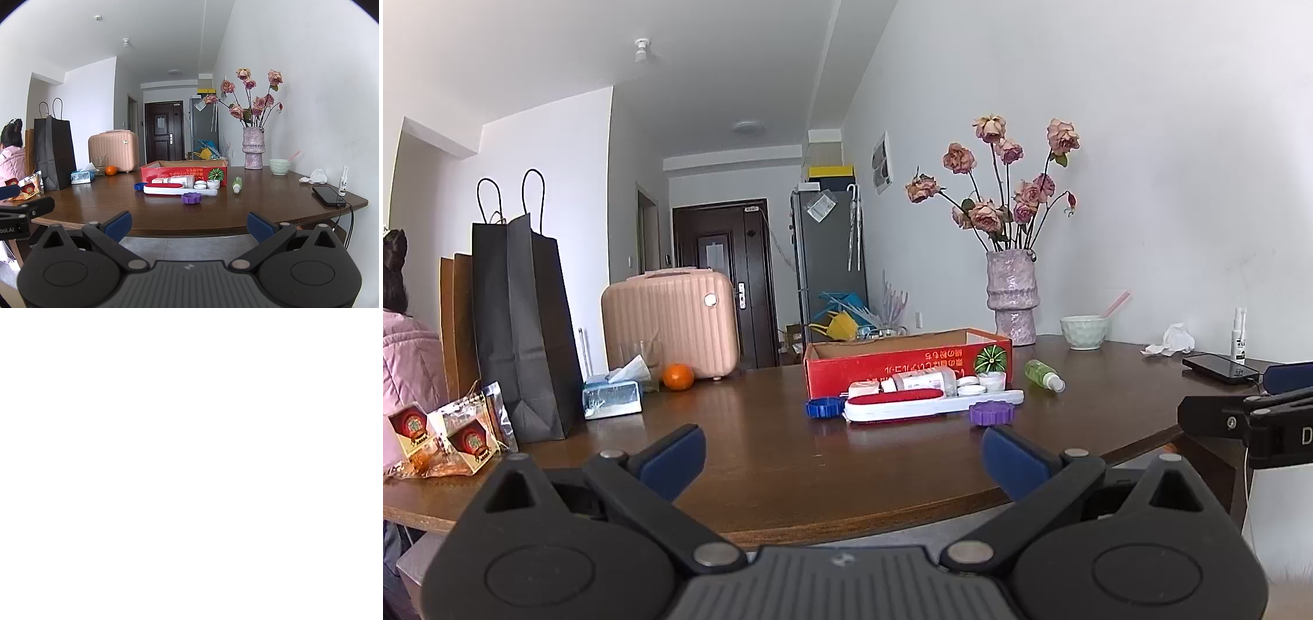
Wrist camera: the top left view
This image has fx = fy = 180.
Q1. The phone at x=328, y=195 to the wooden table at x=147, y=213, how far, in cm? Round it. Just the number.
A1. 51

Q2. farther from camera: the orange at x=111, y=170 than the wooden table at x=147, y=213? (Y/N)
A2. Y

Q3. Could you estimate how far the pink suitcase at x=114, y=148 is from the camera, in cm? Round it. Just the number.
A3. 95

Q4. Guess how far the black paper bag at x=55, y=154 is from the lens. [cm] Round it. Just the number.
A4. 58

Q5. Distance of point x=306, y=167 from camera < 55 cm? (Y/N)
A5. N

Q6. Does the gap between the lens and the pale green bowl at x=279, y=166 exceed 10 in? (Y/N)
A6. Y

